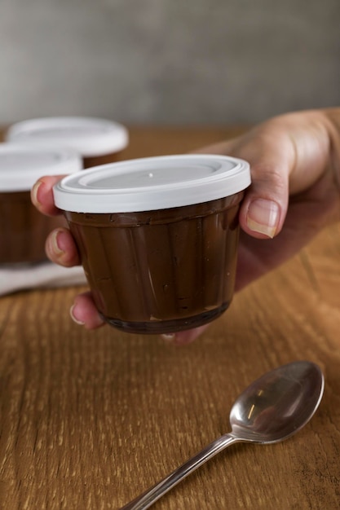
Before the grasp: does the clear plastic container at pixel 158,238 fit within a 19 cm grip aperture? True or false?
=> true
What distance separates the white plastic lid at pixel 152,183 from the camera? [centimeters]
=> approx. 44.1 cm
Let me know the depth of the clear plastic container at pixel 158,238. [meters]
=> approx. 0.429 m
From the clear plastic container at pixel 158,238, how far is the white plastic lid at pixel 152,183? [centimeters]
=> approx. 2.6 cm
